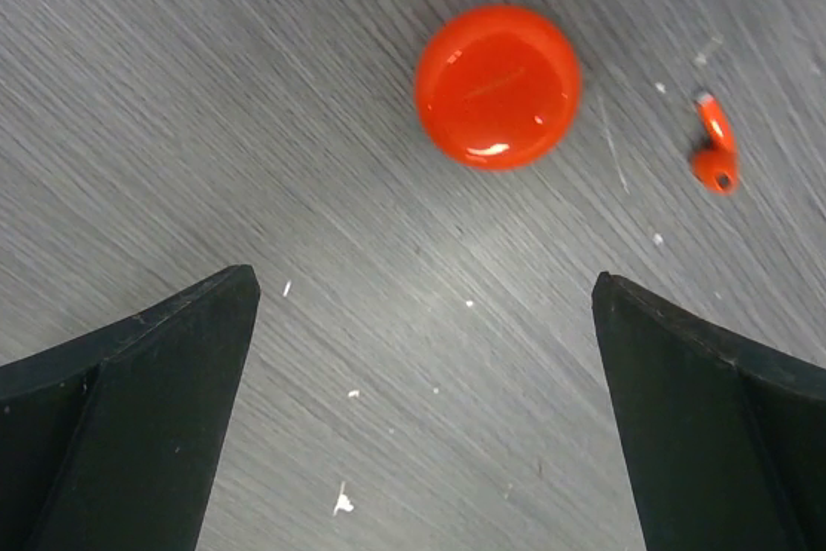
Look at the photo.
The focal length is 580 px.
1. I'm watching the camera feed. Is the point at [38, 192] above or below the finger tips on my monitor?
above
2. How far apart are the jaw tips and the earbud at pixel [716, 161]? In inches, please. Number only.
4.2
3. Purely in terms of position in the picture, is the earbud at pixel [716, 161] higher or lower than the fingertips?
higher
